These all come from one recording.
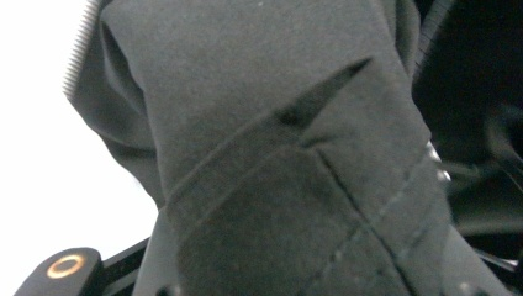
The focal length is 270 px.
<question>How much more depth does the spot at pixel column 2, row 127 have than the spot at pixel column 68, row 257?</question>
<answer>Roughly 6.3 centimeters.</answer>
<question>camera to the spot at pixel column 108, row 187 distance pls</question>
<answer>13.9 centimeters.</answer>
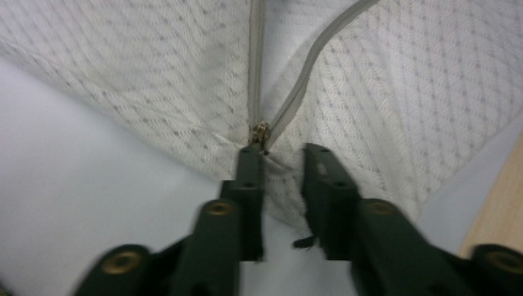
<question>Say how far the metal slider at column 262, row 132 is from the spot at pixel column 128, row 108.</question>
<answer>Approximately 6.5 centimeters.</answer>
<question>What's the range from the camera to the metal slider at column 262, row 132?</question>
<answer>Approximately 13.6 centimeters.</answer>
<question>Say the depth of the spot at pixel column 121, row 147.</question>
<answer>I'd estimate 13.5 centimeters.</answer>
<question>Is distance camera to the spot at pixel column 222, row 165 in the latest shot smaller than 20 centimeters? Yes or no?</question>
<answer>yes</answer>
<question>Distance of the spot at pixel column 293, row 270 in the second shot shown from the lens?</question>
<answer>It's roughly 12.0 centimeters from the lens.</answer>
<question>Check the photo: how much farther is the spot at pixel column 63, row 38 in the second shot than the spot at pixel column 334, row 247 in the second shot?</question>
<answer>6.3 centimeters behind.</answer>
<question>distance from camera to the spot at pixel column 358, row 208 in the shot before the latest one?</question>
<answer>Maybe 5.6 centimeters.</answer>
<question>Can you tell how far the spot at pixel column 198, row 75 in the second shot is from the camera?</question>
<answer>It's 14.2 centimeters away.</answer>
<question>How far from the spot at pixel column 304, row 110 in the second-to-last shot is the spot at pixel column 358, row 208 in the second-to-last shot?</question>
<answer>Around 2.4 centimeters, point to point.</answer>
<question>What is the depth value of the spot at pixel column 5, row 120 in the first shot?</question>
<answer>It's roughly 12.9 centimeters from the lens.</answer>
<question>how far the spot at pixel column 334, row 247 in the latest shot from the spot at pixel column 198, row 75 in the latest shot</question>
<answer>Best guess: 10.8 centimeters.</answer>
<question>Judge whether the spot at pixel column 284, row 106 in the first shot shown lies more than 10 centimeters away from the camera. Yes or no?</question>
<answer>no</answer>
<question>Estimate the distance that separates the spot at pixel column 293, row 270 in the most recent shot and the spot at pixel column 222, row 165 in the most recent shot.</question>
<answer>I get 5.7 centimeters.</answer>
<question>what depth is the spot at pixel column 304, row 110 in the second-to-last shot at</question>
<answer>Around 6.2 centimeters.</answer>
